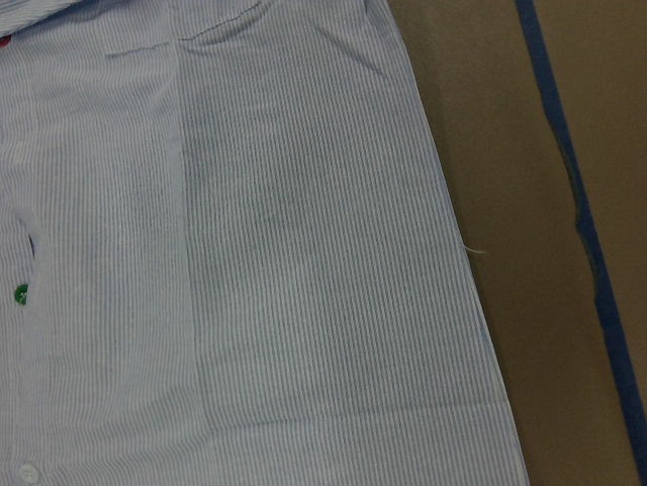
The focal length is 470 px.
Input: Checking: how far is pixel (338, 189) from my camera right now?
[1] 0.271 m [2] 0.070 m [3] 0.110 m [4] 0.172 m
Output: 1
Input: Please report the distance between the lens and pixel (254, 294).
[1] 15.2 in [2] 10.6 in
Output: 2
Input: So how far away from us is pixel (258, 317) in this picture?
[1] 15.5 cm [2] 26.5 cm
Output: 2
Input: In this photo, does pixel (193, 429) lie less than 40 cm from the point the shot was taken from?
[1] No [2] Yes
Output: 2
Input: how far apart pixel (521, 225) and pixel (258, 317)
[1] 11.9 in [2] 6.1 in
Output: 2
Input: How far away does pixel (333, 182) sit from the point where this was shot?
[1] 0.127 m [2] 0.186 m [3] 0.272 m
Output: 3
